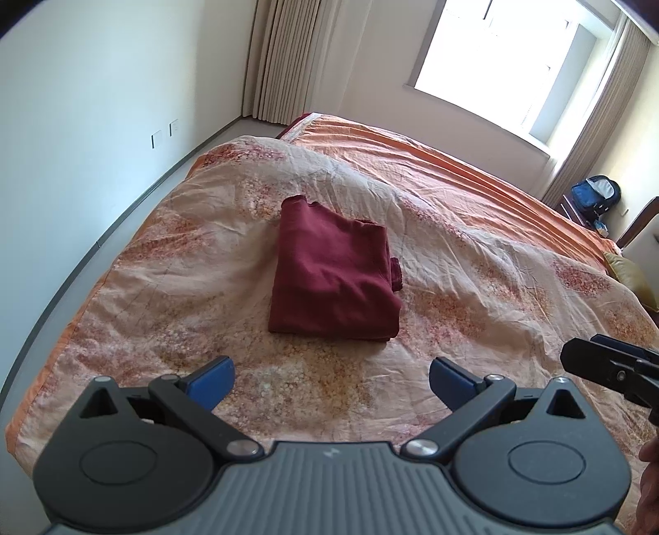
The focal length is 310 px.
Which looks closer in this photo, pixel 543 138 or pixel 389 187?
pixel 389 187

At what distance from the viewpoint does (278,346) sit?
17.18 inches

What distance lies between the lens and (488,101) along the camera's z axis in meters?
2.13

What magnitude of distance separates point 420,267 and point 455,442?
0.58 metres

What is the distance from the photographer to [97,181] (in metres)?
1.01

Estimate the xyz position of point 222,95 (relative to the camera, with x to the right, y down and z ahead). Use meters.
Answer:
(-0.817, -1.386, 1.818)

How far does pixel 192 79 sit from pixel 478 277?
1.87m

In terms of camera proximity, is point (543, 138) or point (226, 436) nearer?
point (226, 436)

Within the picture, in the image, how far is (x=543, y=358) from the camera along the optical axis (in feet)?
1.86

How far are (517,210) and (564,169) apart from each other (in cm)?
155.2

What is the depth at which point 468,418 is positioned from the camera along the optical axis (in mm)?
73

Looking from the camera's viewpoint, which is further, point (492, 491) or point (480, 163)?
point (480, 163)

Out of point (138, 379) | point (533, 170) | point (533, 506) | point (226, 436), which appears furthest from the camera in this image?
point (533, 170)

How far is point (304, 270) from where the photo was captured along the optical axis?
1.536ft

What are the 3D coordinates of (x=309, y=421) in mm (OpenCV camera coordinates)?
(-35, 181, 387)

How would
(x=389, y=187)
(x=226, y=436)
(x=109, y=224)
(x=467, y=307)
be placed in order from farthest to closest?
(x=109, y=224), (x=389, y=187), (x=467, y=307), (x=226, y=436)

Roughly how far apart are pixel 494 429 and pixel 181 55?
1963mm

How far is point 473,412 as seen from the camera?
75 millimetres

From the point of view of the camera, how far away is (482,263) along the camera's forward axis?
0.69 m

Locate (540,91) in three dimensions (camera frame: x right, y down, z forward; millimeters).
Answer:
(1903, -1810, 1958)

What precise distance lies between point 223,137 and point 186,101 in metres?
0.55

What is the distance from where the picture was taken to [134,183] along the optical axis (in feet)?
4.20

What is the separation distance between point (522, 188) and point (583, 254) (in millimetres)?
1549
